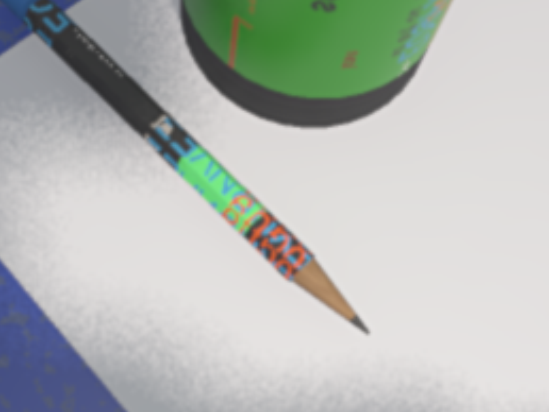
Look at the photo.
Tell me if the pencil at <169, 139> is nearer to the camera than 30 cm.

Yes

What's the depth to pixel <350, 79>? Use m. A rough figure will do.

Looks like 0.19 m.

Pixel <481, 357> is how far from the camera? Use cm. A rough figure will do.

20 cm from the camera.

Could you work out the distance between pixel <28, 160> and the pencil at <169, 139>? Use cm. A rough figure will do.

About 3 cm apart.

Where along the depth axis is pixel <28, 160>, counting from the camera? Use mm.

Close to 203 mm.

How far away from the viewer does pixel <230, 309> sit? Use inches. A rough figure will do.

Pixel <230, 309> sits about 8 in away.

